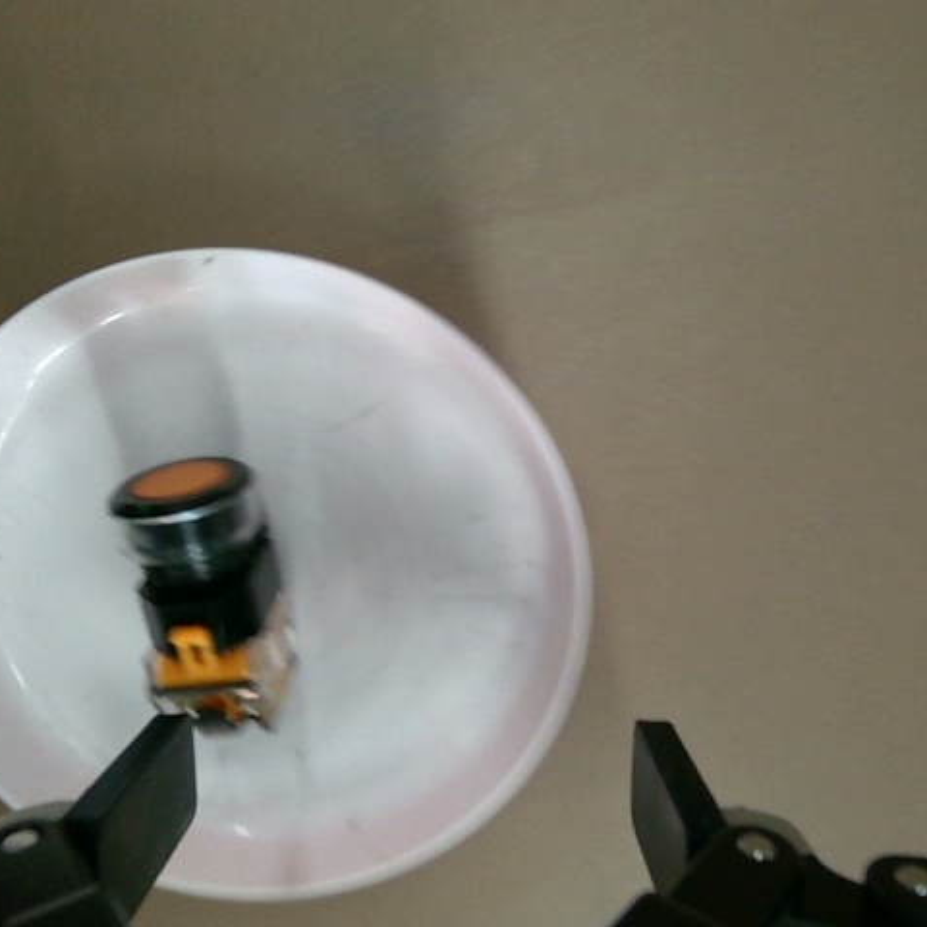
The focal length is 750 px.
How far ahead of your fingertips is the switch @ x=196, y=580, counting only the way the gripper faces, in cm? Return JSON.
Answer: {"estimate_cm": 2.3}
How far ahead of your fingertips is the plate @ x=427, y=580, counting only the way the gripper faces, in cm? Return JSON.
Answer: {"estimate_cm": 5.9}
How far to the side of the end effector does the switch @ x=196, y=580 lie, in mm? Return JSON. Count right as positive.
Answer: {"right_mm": -56}
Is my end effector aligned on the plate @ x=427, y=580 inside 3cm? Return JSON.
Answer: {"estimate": true}
